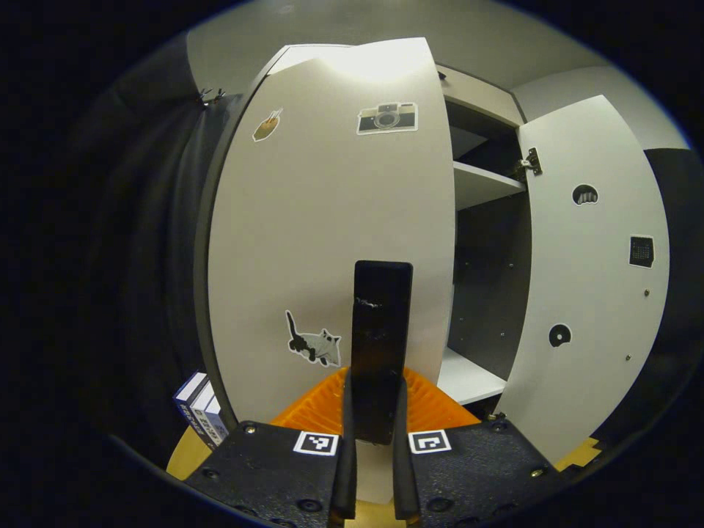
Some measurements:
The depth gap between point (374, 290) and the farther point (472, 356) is 13.5 in.
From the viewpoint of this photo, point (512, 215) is 14.0 in away.
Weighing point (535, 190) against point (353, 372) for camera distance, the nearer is point (353, 372).
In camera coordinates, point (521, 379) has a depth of 11.0 in.
